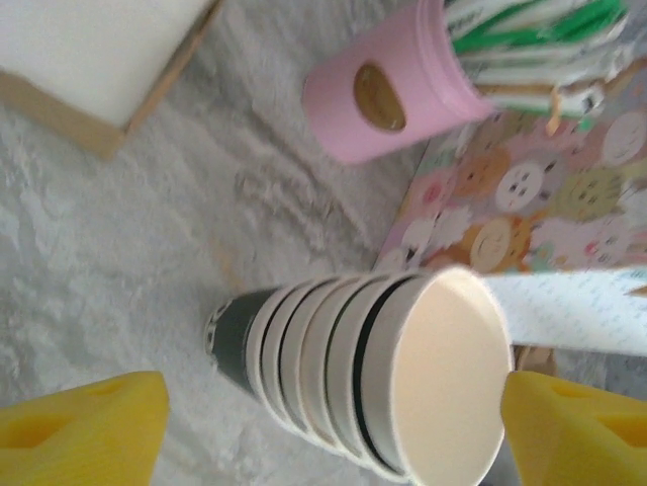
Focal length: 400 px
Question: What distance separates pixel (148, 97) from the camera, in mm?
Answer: Around 235mm.

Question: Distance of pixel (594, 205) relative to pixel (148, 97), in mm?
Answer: Just about 297mm.

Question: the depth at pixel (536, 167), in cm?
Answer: About 32.5cm from the camera.

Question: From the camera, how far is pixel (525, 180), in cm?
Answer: It's about 32.6cm away.

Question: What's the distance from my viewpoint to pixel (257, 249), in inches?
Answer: Roughly 12.9in from the viewpoint.

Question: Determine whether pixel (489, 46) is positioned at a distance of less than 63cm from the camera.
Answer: Yes

